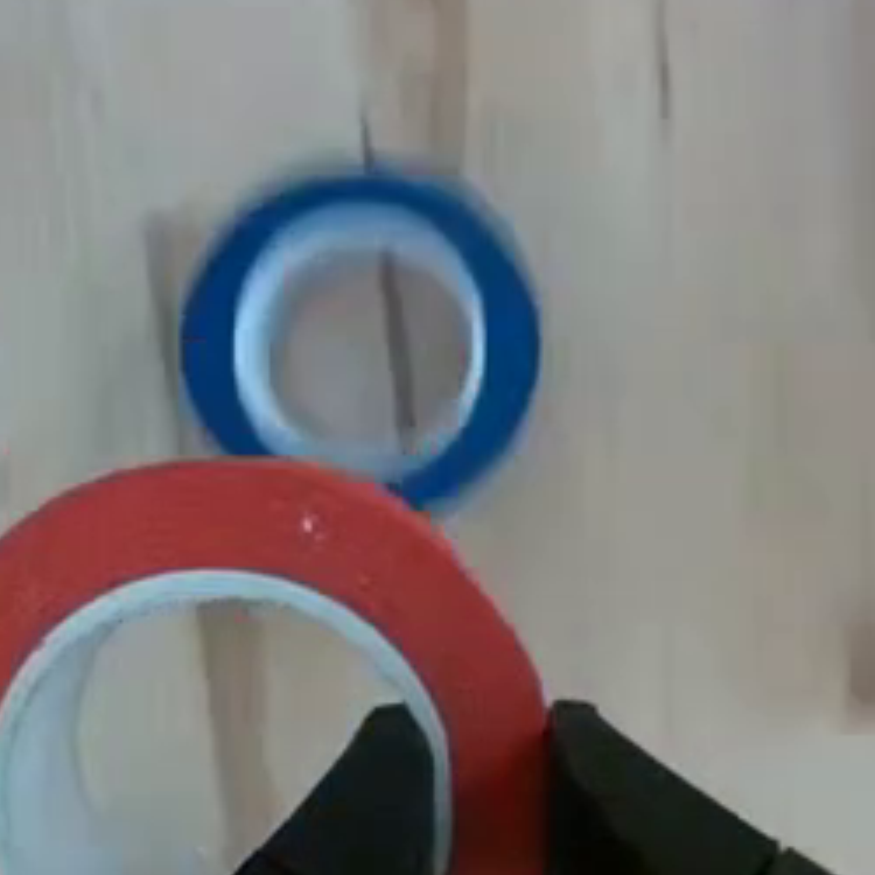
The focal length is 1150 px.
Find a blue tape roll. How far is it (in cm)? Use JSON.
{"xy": [376, 211], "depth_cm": 21.0}
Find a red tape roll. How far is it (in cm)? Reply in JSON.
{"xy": [211, 516], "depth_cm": 10.8}
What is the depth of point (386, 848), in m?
0.076
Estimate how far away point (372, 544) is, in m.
0.106
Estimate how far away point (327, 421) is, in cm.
21.8
